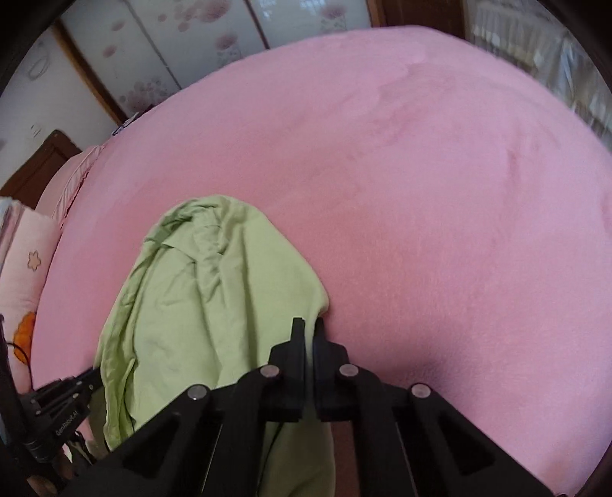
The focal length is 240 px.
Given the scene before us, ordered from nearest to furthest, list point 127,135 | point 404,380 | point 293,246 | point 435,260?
point 404,380 < point 435,260 < point 293,246 < point 127,135

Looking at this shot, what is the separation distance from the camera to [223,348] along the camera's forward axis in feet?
0.410

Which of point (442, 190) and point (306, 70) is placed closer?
point (442, 190)

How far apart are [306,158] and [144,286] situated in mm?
183

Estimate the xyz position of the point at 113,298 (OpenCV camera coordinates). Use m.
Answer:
(-0.224, 0.041, 0.200)

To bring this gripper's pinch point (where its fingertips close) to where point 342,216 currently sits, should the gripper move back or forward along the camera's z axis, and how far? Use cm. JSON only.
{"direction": "forward", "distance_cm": 2.5}

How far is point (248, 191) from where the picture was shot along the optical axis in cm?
19.7

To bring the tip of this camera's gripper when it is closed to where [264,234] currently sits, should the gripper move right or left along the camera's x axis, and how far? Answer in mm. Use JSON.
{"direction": "left", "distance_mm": 30}

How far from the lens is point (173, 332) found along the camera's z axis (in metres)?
0.137

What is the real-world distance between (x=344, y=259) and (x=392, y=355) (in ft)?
0.206

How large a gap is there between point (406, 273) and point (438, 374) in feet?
0.193

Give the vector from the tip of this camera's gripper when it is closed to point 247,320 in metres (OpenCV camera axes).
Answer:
(-0.035, -0.003, 0.001)

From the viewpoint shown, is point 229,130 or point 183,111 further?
point 183,111

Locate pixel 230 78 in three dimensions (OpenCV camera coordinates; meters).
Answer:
(-0.217, -0.524, 0.485)

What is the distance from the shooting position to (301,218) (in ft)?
0.538

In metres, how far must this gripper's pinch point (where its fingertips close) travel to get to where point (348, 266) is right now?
0.042

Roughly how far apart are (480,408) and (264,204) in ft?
0.668

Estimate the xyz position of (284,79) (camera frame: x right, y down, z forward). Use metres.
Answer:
(-0.042, -0.352, 0.344)

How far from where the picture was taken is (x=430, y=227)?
0.432 feet

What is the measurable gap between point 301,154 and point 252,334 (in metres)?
0.164

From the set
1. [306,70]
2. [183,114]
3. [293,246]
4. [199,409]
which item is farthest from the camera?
[183,114]

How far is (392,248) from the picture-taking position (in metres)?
0.133

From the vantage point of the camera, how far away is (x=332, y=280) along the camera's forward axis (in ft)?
0.443

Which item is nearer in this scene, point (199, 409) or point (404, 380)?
point (199, 409)

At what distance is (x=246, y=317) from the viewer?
5.15 inches

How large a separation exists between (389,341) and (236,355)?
83mm

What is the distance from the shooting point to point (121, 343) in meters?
0.139
